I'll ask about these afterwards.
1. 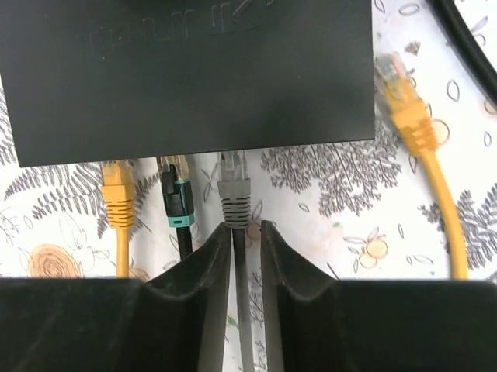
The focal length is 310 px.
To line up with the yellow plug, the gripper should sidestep right.
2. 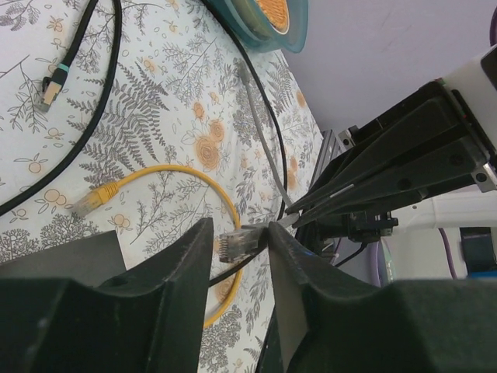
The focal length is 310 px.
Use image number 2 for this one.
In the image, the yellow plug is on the left.
